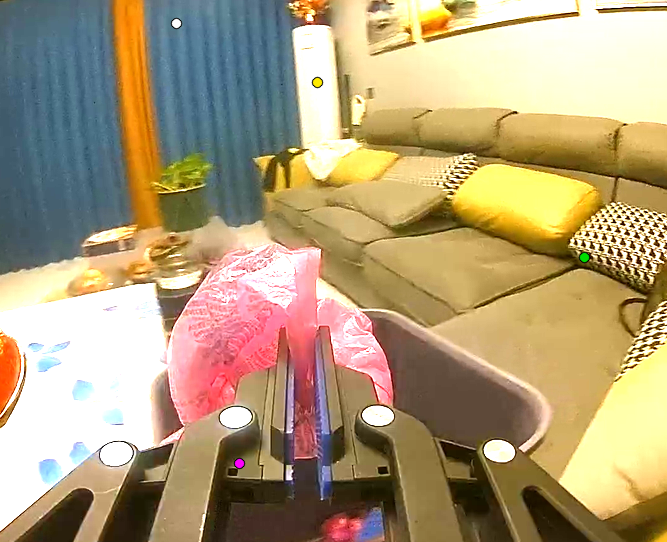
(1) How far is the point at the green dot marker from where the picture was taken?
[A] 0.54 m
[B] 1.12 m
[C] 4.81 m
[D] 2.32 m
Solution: B
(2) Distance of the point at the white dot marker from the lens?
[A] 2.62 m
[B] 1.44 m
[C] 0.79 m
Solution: A
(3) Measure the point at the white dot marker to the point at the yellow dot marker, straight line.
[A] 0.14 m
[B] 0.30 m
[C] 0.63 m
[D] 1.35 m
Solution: D
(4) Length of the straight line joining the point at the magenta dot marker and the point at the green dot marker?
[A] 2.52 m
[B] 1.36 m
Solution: B
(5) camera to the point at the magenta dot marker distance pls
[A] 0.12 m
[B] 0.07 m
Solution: B
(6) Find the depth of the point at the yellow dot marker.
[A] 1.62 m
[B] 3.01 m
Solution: B
